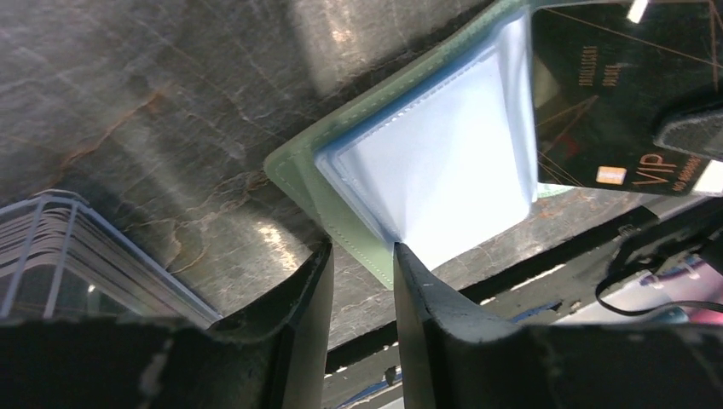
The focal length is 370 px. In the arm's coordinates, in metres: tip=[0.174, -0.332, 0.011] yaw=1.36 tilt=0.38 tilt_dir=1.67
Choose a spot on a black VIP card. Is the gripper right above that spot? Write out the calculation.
Black VIP card: pixel (623, 67)
Going straight down, the gripper lands at: (361, 249)
Error right in the image ≈ 0.076 m
Error up in the image ≈ 0.072 m
Image right, in the arm's axes = (cos(yaw), sin(yaw)) = (cos(1.36), sin(1.36)) = (0.209, 0.978)
Image up, in the arm's axes = (-sin(yaw), cos(yaw)) = (-0.978, 0.209)
Move = error right * image right + error up * image up = 0.076 * (0.209, 0.978) + 0.072 * (-0.978, 0.209) = (-0.055, 0.089) m
Goal = tip + move = (0.174, -0.332) + (-0.055, 0.089) = (0.119, -0.243) m
Distance to move = sqrt((-0.055)^2 + 0.089^2) = 0.105 m
Lined up (within 0.02 m)? 0.105 >= 0.02, so no
